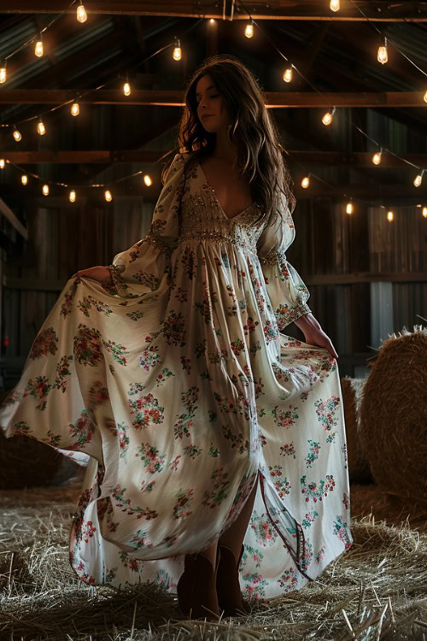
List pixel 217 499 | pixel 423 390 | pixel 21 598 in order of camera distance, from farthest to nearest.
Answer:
pixel 423 390 → pixel 21 598 → pixel 217 499

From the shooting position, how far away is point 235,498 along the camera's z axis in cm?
174

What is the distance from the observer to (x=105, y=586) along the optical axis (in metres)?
2.12

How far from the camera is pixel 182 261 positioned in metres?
2.06

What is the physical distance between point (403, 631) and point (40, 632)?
2.80 ft

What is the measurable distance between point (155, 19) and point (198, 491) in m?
6.46

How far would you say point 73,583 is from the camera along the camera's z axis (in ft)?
7.52

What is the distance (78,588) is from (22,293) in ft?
20.2

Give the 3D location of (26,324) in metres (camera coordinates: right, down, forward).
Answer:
(-2.06, 0.04, 8.01)

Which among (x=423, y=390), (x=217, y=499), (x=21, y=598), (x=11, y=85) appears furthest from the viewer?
(x=11, y=85)

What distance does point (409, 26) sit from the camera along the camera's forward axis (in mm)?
5738

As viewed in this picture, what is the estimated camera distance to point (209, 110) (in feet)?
6.89

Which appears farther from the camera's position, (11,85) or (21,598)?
(11,85)

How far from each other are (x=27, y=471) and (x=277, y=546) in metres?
2.95

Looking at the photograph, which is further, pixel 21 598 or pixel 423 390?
pixel 423 390

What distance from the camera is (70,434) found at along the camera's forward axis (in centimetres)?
184

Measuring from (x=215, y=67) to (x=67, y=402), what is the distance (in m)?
1.04

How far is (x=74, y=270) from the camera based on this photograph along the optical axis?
8.19m

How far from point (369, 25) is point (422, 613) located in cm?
538

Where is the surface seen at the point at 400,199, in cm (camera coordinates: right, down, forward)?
(209, -135, 816)

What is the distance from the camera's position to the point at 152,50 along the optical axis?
8.12 metres

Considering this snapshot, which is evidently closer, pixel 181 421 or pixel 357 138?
pixel 181 421

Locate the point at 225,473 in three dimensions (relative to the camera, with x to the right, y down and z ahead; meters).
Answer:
(0.03, 0.37, 1.78)
